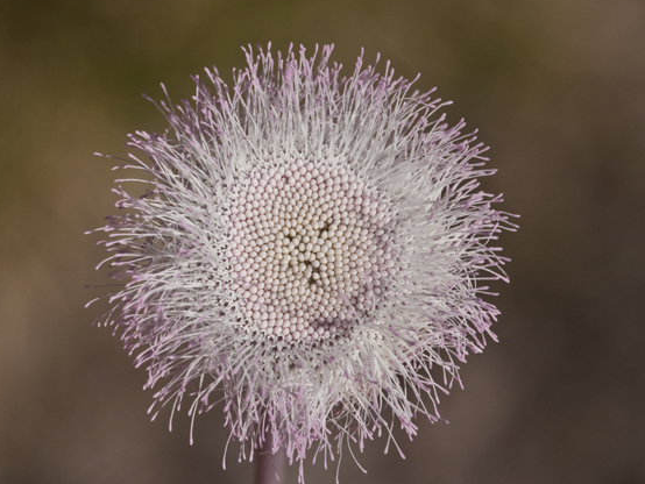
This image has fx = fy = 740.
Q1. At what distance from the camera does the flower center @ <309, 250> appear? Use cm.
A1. About 6.3 centimeters from the camera.

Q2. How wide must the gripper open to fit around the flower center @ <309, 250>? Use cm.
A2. It's about 1.5 centimeters across.

